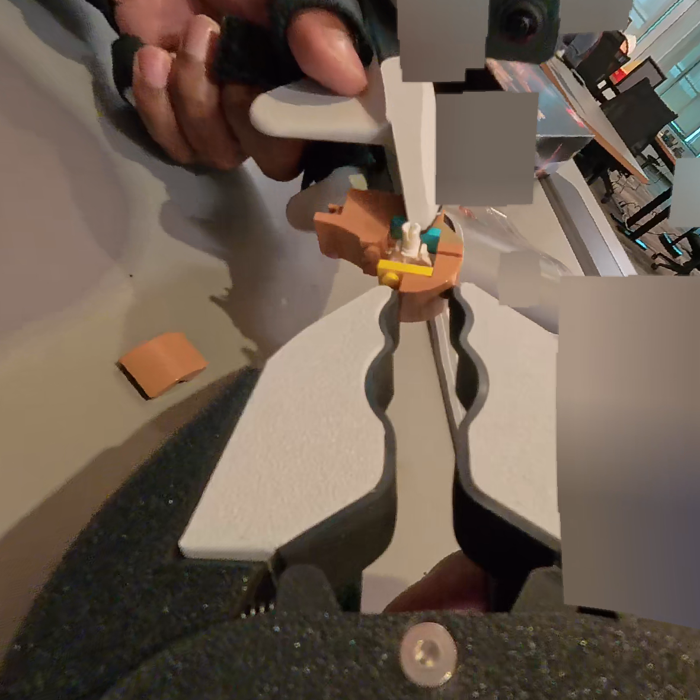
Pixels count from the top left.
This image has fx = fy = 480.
Operator: Estimate depth: the small brown brick model at pixel (387,243). Measure in inches. A rough figure will do.
Robot: 6
Operator: Which one's further back, the spot at (135,465) or the spot at (115,227)?
Robot: spot at (115,227)
Operator: distance from camera to the spot at (440,556) (inches)? A rough figure will do.
Robot: 8
